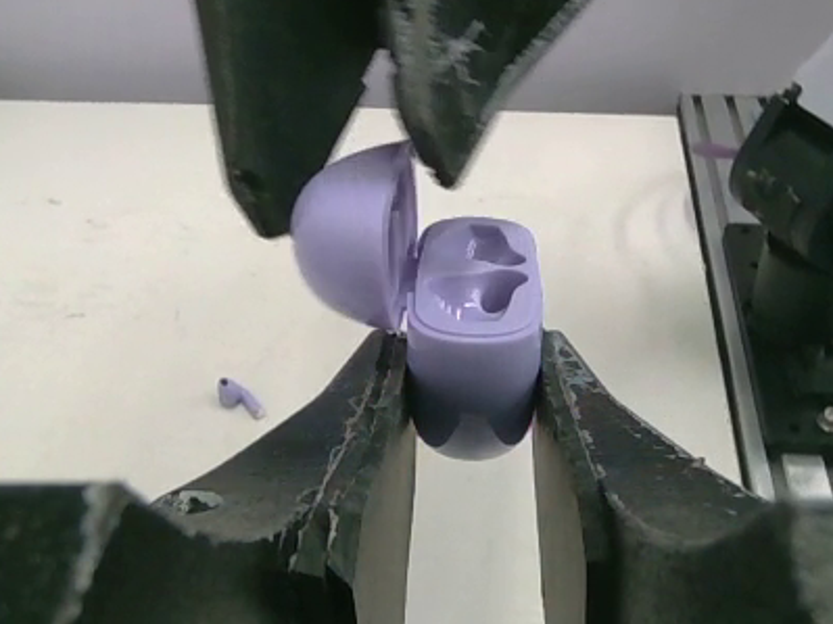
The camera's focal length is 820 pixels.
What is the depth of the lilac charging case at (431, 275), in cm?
12.6
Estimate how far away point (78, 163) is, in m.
0.69
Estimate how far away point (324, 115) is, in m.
0.15
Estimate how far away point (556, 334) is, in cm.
14.0
